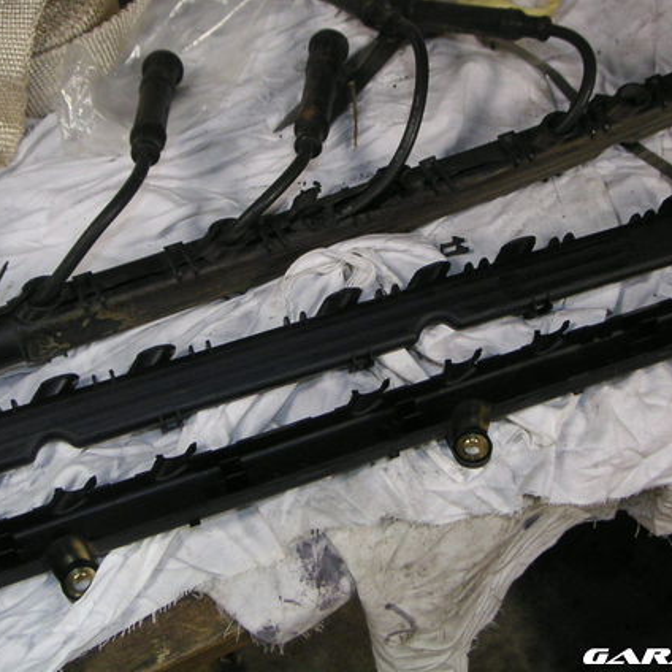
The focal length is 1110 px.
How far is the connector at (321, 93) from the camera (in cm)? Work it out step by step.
Edges: (332, 29), (309, 157)
True size: about 7.1 cm
Size in pixels = sqrt((332 - 309)^2 + (157 - 29)^2) = 130 px
Depth = focal length * true size / size in pixels = 1110 * 7.1 / 130 = 60.6 cm
